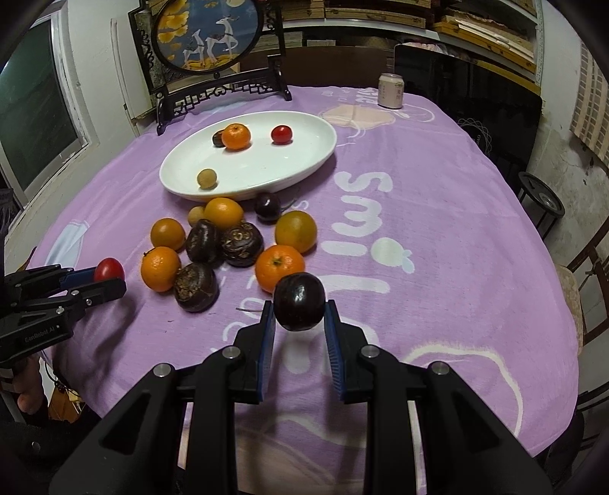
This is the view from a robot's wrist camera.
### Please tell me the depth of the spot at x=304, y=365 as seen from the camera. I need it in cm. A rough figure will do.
It's about 14 centimeters away.

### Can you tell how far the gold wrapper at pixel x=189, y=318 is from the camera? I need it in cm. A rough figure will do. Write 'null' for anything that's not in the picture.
null

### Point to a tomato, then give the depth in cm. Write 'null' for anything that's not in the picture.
x=109, y=269, 15 centimeters

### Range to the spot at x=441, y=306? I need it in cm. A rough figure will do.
16 centimeters or so.

